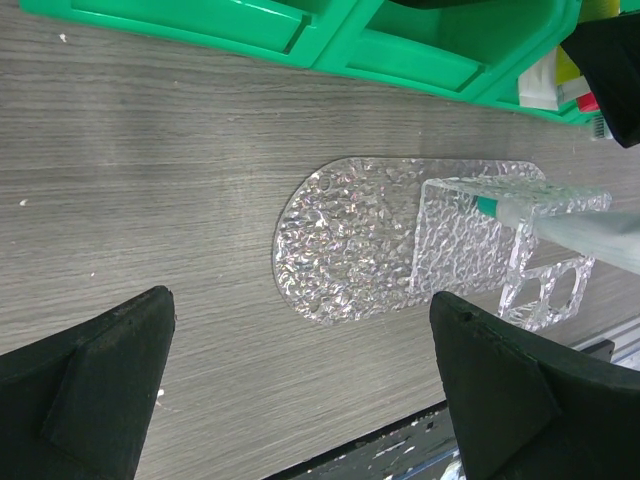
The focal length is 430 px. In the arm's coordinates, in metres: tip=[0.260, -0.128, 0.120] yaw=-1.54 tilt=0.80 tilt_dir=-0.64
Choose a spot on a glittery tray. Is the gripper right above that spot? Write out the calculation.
Glittery tray: at (347, 222)
Where the gripper would land: (197, 229)
Error right in the image ≈ 0.101 m
Error up in the image ≈ -0.008 m
Image right, in the arm's axes = (cos(yaw), sin(yaw)) = (cos(-1.54), sin(-1.54)) = (0.031, -1.000)
Image up, in the arm's axes = (-sin(yaw), cos(yaw)) = (1.000, 0.031)
Move = error right × image right + error up × image up = 0.101 × (0.031, -1.000) + (-0.008) × (1.000, 0.031) = (-0.005, -0.101) m
Target = tip + move = (0.260, -0.128) + (-0.005, -0.101) = (0.255, -0.229) m
Distance to move = √((-0.005)² + (-0.101)²) = 0.101 m
Lined up (within 0.02 m)? 0.101 ≥ 0.02, so no
